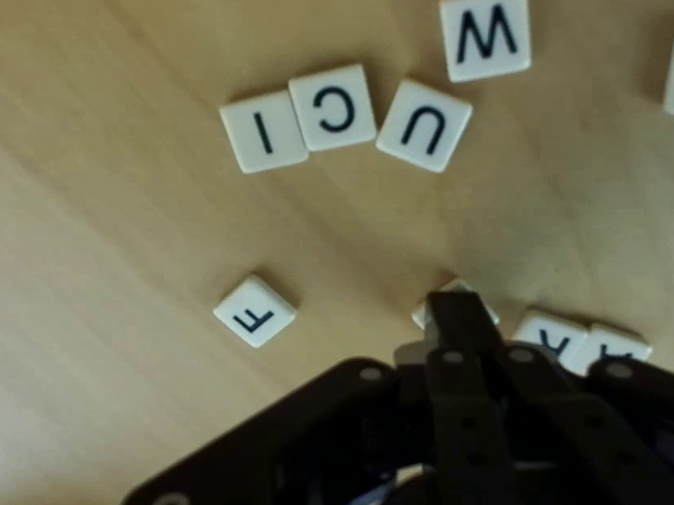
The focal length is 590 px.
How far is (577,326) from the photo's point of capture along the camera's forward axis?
16.8cm

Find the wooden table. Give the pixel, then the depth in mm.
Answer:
(30,207), 175 mm

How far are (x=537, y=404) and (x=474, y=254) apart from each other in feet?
0.211

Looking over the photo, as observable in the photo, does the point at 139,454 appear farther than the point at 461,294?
Yes

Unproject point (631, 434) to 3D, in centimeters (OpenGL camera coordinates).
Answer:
(4.7, -2.9, -9.3)

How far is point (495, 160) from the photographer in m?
0.151

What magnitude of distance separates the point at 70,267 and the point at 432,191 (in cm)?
11.1

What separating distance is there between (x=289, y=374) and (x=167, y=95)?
93 mm

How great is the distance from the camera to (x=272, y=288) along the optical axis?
0.580 feet

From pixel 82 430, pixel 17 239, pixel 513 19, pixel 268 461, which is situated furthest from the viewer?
pixel 82 430

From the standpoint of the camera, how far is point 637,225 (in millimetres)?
154

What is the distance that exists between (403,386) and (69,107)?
11.3cm

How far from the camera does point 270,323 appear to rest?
17.8 centimetres

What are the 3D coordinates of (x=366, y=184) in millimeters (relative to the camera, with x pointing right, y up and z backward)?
(8, 18, -158)

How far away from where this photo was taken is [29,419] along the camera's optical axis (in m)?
0.217

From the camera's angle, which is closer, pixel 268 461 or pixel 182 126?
pixel 268 461

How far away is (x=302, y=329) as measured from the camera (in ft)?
0.599

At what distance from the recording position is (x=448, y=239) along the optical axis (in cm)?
16.3
